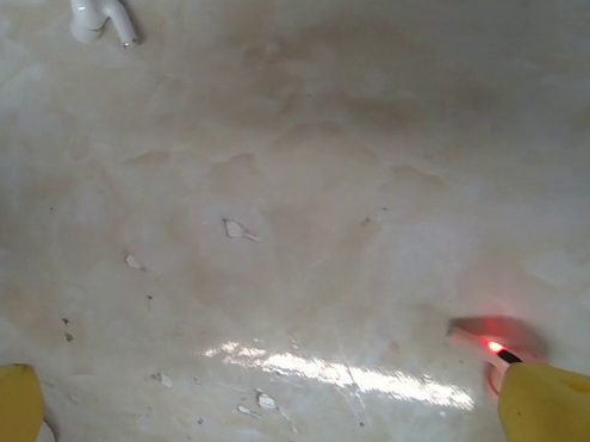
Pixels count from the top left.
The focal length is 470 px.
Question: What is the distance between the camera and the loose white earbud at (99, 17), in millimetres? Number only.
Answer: 185

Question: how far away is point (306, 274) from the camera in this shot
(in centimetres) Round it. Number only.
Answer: 18

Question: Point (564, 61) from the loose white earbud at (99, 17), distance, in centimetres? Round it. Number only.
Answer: 17

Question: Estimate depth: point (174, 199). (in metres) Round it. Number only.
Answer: 0.19

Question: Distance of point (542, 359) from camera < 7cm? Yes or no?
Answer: no

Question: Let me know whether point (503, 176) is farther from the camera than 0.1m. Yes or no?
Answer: yes

